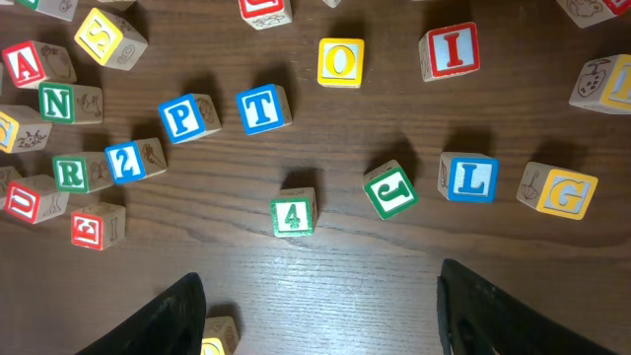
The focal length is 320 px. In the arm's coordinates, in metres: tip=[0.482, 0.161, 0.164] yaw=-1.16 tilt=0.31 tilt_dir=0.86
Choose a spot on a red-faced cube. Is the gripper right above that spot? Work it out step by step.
Red-faced cube: pixel (448, 44)
Where the gripper would land: (342, 188)
Offset right in the picture ≈ 0.067 m
Offset up in the picture ≈ 0.102 m
Picture right, in the arm's axes = (cos(yaw), sin(yaw)) = (cos(-1.16), sin(-1.16)) = (0.399, -0.917)
Picture up, in the arm's axes = (-sin(yaw), cos(yaw)) = (0.917, 0.399)
Move = offset right * picture right + offset up * picture up = 0.067 * (0.399, -0.917) + 0.102 * (0.917, 0.399) = (0.120, -0.021) m
Goal = tip + move = (0.482, 0.161) + (0.120, -0.021) = (0.602, 0.140) m
Distance to move = sqrt(0.120^2 + (-0.021)^2) = 0.122 m
Lined up (within 0.02 m)? 0.122 >= 0.02, so no
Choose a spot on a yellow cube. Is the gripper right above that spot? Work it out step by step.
Yellow cube: pixel (340, 58)
Where the gripper would land: (342, 188)
Offset right in the picture ≈ 0.000 m
Offset up in the picture ≈ 0.095 m
Picture right, in the arm's axes = (cos(yaw), sin(yaw)) = (cos(-1.16), sin(-1.16)) = (0.399, -0.917)
Picture up, in the arm's axes = (-sin(yaw), cos(yaw)) = (0.917, 0.399)
Move = offset right * picture right + offset up * picture up = 0.000 * (0.399, -0.917) + 0.095 * (0.917, 0.399) = (0.087, 0.038) m
Goal = tip + move = (0.482, 0.161) + (0.087, 0.038) = (0.569, 0.199) m
Distance to move = sqrt(0.087^2 + 0.038^2) = 0.095 m
Lined up (within 0.02 m)? 0.095 >= 0.02, so no
